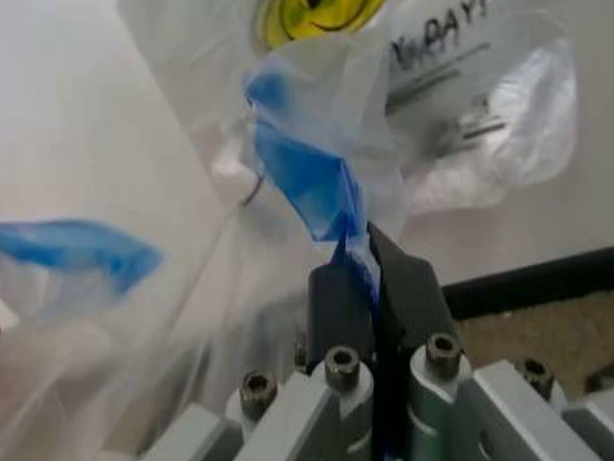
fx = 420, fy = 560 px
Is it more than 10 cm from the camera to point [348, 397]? nope
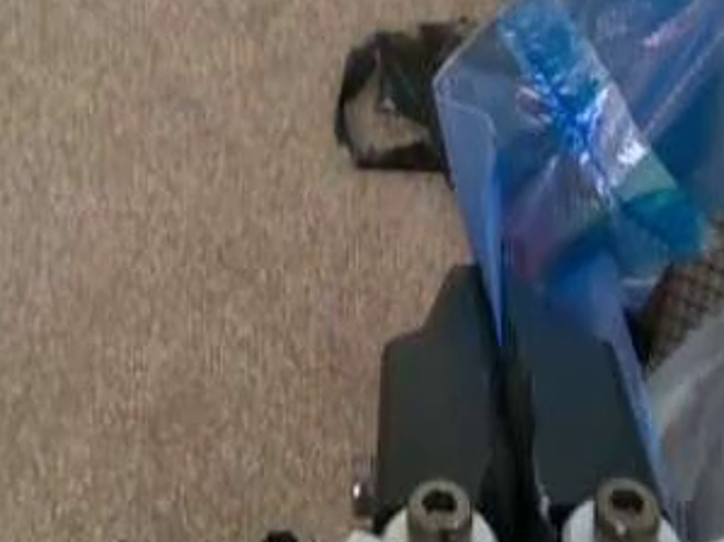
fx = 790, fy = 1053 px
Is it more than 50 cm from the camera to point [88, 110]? nope
